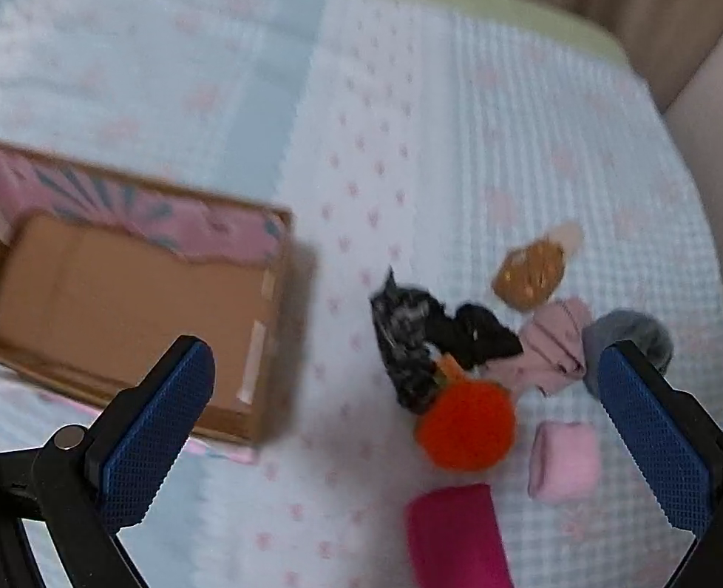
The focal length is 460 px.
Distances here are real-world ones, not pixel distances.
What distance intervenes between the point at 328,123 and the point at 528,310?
0.297 metres

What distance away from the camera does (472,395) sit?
0.332 metres

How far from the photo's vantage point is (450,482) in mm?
351

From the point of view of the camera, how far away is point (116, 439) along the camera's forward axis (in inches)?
2.98

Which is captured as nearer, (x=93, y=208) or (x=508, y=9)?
(x=93, y=208)

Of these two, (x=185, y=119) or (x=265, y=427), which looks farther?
(x=185, y=119)

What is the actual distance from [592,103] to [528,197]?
9.01 inches

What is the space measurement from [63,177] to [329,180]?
265 millimetres

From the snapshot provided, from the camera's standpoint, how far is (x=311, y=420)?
0.367 m

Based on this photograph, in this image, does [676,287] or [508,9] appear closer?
[676,287]

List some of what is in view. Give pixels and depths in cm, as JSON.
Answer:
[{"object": "cardboard box", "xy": [112, 293], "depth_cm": 37.8}, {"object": "bed", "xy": [186, 56], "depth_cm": 51.4}]

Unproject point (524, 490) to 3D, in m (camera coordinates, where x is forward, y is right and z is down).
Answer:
(0.347, 0.133, 0.174)

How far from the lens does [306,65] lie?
0.521m

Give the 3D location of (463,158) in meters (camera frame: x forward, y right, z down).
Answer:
(0.481, 0.114, -0.150)

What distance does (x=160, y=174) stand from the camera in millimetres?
446

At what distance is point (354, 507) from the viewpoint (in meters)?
0.341

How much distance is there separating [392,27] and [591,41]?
371 mm

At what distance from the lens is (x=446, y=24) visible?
0.579 meters
